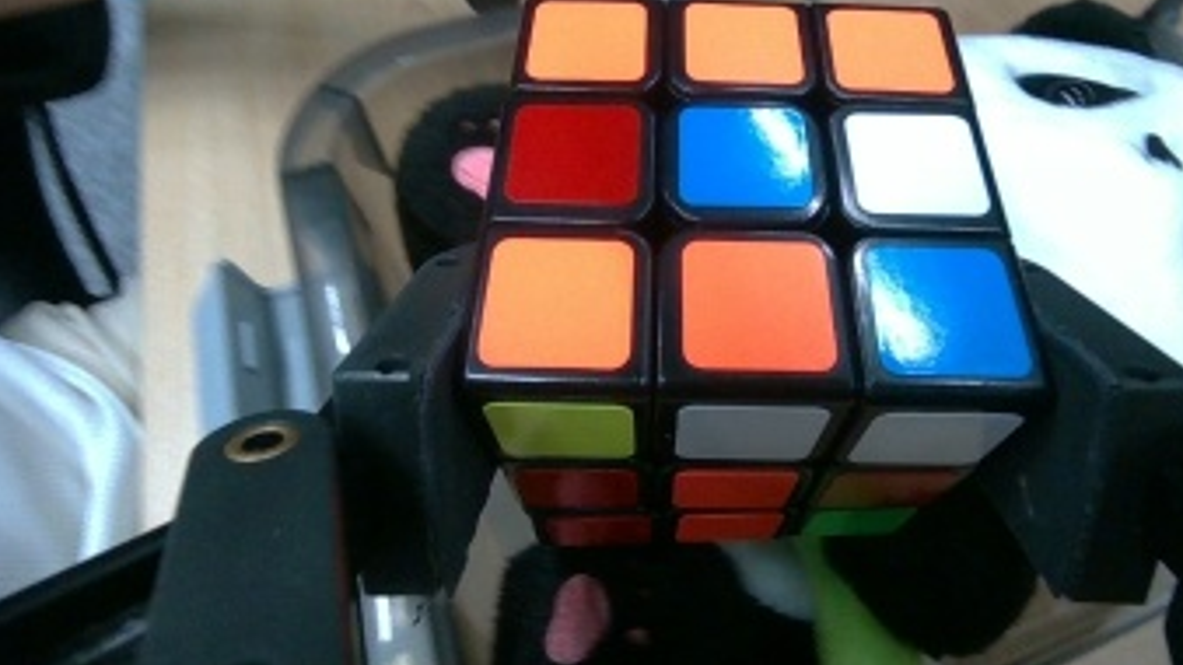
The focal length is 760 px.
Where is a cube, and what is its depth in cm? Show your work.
Position in the image: (743, 243)
Opposite edges: (481, 269), (1016, 269)
Size in the image = 1016 − 481 = 535 px
Actual size ≈ 5.3 cm
Distance = focal length × actual size / size in the image = 760 × 5.3 / 535 = 7.5 cm
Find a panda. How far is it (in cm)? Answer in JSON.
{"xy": [1174, 194], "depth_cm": 15.2}
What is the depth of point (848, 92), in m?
0.086
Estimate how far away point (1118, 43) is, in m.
0.209
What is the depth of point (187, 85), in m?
0.331
